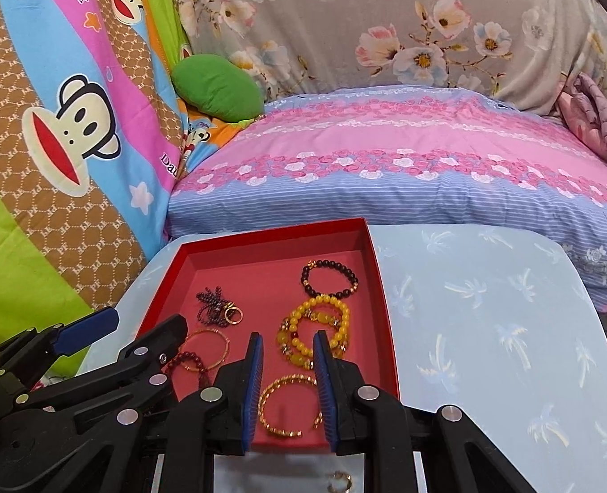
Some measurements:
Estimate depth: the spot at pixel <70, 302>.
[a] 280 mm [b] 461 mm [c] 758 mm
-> a
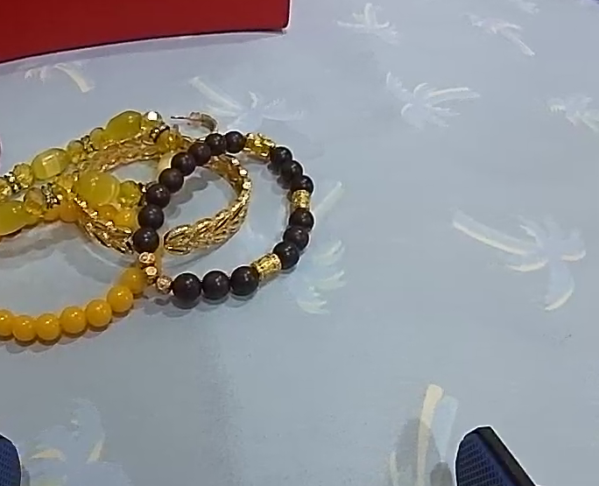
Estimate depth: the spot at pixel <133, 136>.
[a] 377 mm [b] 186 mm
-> b
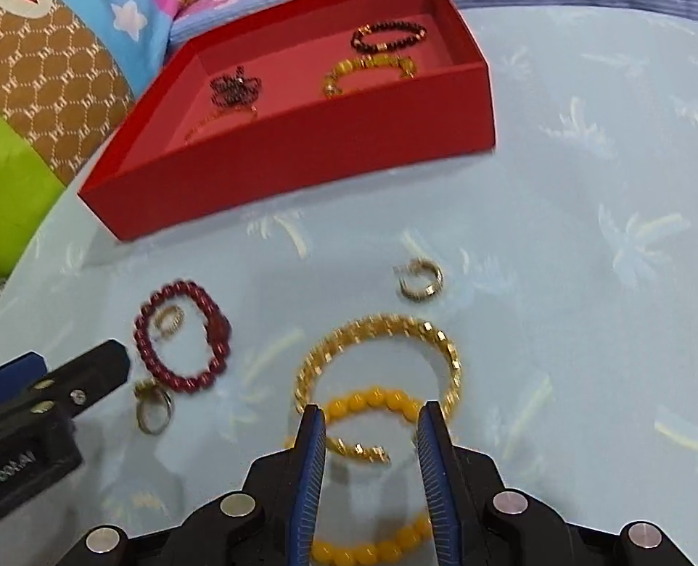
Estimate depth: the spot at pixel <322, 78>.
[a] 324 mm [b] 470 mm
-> a
